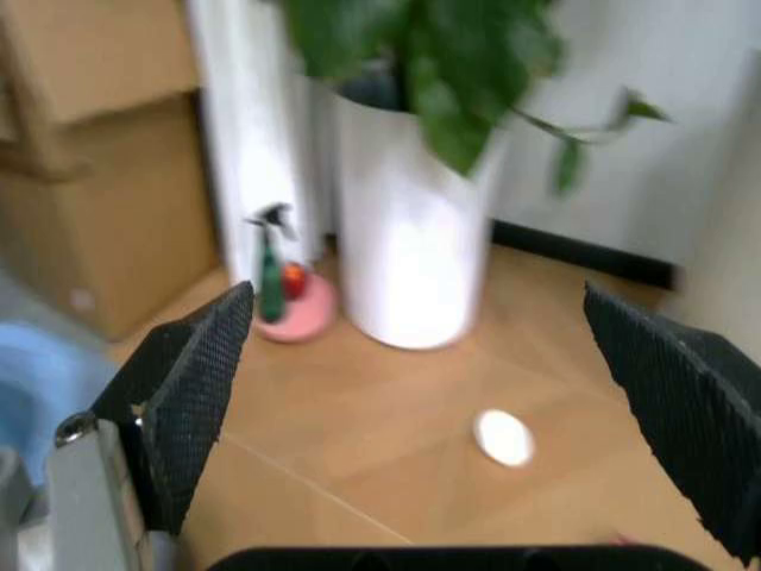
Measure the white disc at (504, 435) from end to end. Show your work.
True size ≈ 8.3 cm
Endpoints: (490, 457), (516, 418)
Apparent size = √((516 - 490)² + (457 - 418)²) = 47 px
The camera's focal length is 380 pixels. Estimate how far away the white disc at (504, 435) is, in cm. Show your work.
Distance = focal length × true size / apparent size = 380 × 8.3 / 47 = 67.1 cm
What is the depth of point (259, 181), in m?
0.929
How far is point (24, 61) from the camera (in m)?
0.638
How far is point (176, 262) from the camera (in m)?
1.002
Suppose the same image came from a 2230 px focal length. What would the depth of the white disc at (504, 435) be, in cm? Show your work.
Distance = focal length × true size / apparent size = 2230 × 8.3 / 47 = 393.8 cm
